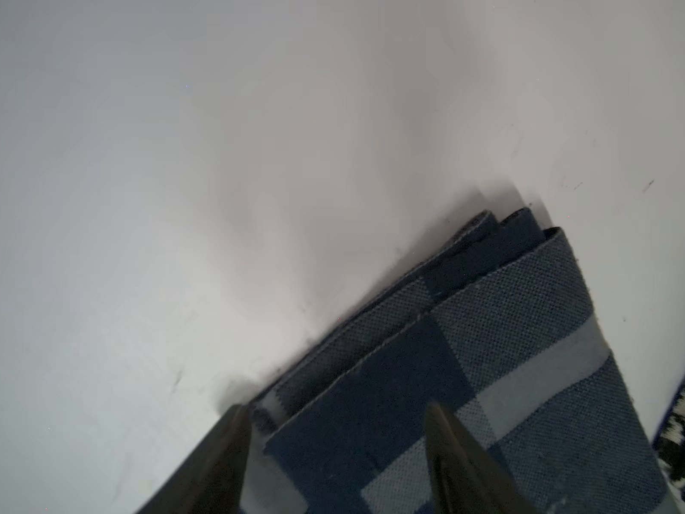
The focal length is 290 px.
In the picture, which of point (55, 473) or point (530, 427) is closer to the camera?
point (55, 473)

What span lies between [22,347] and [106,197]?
0.072 meters

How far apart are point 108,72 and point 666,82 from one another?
14.37 inches

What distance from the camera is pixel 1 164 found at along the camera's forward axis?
0.401 feet

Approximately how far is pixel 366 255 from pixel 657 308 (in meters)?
0.246

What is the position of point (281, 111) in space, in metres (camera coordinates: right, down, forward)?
(-0.032, -0.072, 0.150)

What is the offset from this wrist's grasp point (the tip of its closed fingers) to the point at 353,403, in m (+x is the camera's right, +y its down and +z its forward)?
(0.007, 0.022, 0.054)

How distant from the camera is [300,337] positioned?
16.0 cm

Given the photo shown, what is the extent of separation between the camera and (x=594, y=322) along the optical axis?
0.183 meters

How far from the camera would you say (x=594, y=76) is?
7.82 inches

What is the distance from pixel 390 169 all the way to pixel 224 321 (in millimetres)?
120

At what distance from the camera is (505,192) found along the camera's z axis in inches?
7.32

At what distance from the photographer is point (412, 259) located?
0.569ft

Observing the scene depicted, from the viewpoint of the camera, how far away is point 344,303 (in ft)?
0.541

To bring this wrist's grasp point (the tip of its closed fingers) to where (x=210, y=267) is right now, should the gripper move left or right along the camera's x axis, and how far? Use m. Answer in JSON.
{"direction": "left", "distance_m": 0.066}

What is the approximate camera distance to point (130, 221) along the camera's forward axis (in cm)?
13.6

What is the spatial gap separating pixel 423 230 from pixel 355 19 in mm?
117

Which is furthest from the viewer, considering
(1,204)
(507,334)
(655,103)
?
(655,103)

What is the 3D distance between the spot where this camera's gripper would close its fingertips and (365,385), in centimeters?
5.9

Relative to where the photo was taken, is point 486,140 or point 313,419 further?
point 486,140

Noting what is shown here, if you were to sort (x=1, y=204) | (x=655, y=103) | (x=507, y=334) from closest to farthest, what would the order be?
(x=1, y=204) → (x=507, y=334) → (x=655, y=103)

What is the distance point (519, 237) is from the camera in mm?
170

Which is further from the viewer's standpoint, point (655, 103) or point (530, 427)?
point (655, 103)

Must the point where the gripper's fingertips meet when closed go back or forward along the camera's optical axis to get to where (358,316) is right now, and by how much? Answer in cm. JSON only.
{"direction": "forward", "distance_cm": 6.5}

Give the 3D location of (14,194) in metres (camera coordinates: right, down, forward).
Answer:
(-0.144, -0.026, 0.124)

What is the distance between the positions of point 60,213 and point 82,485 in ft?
0.397

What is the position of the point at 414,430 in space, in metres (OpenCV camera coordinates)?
(0.039, 0.087, 0.156)
